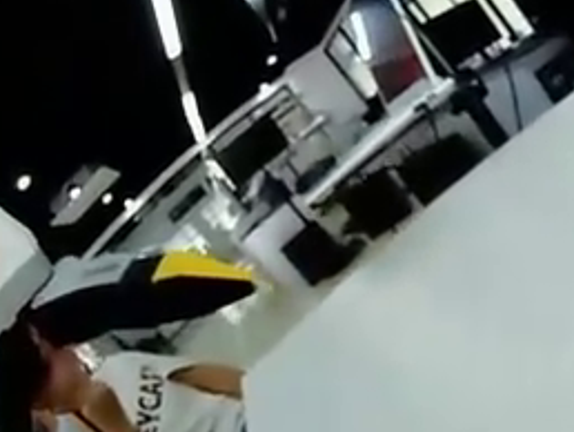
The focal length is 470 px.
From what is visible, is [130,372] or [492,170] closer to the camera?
[492,170]

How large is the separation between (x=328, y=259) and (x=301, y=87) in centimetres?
215.5

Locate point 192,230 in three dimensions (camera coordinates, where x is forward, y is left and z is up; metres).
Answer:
(4.679, 0.950, -0.112)

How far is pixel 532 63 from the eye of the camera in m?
1.733

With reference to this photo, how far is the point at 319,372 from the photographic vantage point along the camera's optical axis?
1.279 feet

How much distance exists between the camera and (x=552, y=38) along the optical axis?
1684 mm

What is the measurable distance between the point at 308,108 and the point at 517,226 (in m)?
4.565

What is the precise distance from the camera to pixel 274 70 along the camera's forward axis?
490.5 cm

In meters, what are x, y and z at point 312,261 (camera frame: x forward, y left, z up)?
(3.466, -0.189, -0.336)

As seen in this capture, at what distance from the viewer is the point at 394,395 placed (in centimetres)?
27.0

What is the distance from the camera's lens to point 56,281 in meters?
0.238

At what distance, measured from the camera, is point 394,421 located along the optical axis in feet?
0.807

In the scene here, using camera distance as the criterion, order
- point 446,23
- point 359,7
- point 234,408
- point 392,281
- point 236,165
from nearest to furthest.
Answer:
point 392,281
point 359,7
point 234,408
point 446,23
point 236,165

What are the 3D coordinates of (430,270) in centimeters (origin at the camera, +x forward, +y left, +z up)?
(40.7, -12.9, -4.8)

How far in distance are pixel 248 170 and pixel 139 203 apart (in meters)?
1.782

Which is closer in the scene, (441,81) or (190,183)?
(441,81)

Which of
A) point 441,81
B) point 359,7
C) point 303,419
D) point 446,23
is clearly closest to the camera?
point 303,419

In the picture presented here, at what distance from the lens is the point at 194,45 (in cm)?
387.5

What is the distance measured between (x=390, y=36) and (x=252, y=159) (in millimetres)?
2741

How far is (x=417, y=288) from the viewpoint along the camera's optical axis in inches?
15.44

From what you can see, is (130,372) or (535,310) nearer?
(535,310)

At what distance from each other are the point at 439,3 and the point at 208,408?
4066 mm

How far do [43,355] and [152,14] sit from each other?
3.310 m
